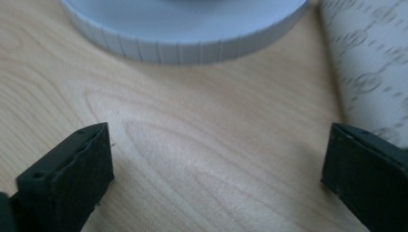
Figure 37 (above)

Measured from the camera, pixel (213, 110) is 0.114 metres away.
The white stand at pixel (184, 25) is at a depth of 0.122 metres.
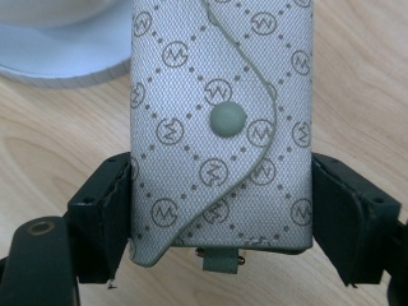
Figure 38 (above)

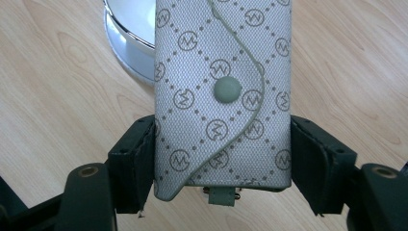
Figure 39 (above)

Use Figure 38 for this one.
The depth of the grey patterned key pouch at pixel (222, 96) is 0.074 metres.
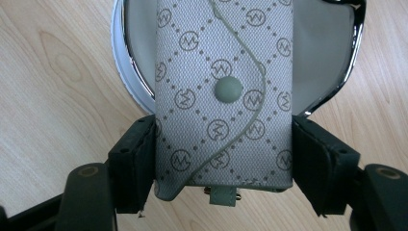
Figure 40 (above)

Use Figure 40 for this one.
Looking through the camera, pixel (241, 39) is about 0.076 metres away.
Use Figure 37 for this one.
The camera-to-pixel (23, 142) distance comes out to 0.104 metres.
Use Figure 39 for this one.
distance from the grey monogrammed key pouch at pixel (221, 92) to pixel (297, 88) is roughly 0.219 metres
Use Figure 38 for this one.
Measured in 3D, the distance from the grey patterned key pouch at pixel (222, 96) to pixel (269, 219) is 0.036 metres.
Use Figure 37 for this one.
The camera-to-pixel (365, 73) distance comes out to 0.100 metres.
